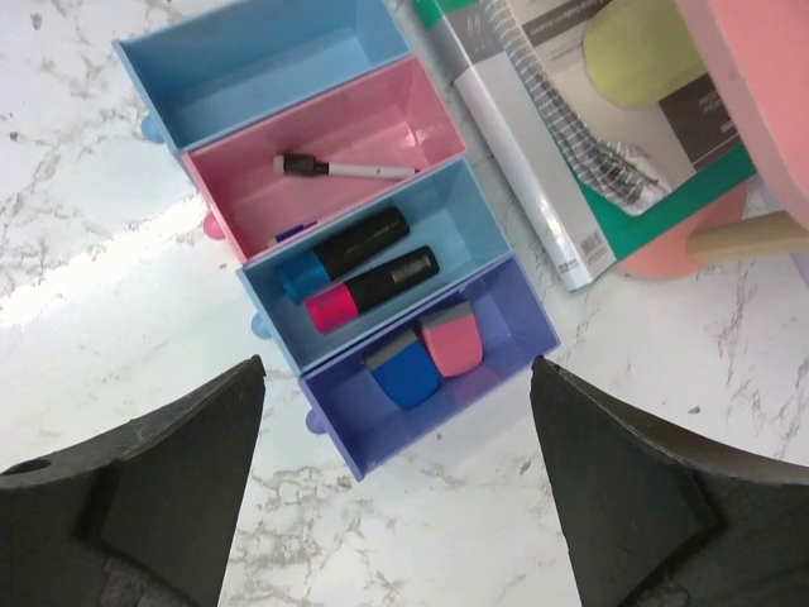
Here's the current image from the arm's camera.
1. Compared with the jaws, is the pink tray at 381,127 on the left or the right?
left
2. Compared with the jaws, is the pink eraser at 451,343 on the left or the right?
right
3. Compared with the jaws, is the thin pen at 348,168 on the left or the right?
left
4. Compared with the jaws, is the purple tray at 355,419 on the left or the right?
left
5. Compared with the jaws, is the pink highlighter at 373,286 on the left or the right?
left
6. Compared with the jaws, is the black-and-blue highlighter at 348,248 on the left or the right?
left
